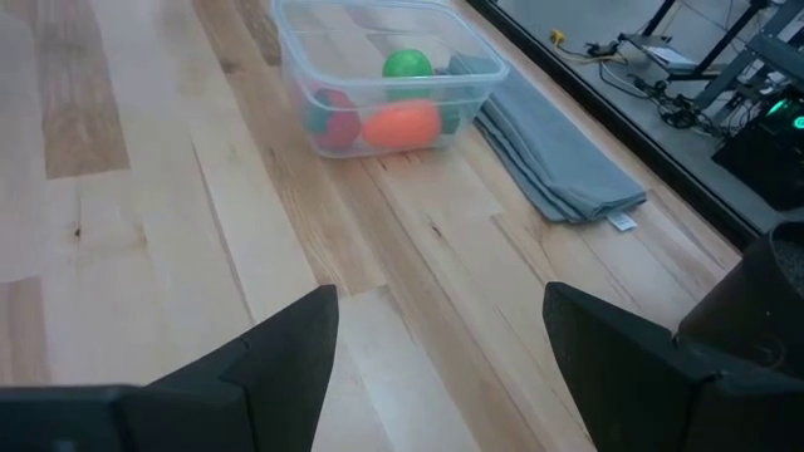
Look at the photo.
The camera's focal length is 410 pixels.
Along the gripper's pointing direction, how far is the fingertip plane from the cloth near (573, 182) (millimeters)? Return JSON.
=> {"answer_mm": 277}
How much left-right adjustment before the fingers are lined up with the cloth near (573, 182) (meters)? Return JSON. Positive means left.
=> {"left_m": -0.148}
